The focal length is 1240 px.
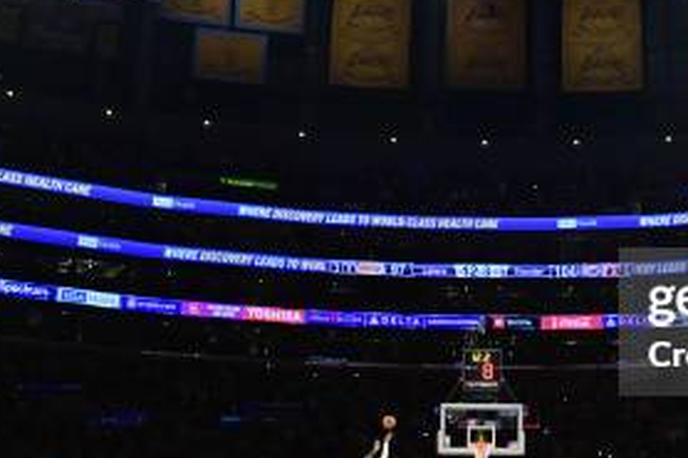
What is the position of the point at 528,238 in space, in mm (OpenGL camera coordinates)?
(5815, -323, -38999)

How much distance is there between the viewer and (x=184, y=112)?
38.0 meters

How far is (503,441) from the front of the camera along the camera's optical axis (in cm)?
2794

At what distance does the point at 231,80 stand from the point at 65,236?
21.3 ft

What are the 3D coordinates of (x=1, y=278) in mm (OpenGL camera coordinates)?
(-9270, -1308, -35299)

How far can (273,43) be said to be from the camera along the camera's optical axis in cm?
3770

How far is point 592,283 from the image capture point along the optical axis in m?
38.5

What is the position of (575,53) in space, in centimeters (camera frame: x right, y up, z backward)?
(650, 494, -3438)

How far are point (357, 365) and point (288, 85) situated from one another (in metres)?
8.76

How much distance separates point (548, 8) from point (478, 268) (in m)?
8.35

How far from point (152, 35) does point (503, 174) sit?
465 inches

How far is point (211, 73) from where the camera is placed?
115ft

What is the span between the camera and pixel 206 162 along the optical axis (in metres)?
39.1

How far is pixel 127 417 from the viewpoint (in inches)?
1479

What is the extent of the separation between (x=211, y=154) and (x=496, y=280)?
9669 millimetres

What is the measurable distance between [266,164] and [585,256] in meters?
10.4

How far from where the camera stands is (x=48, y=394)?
37.1 m

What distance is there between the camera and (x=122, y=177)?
3768 centimetres
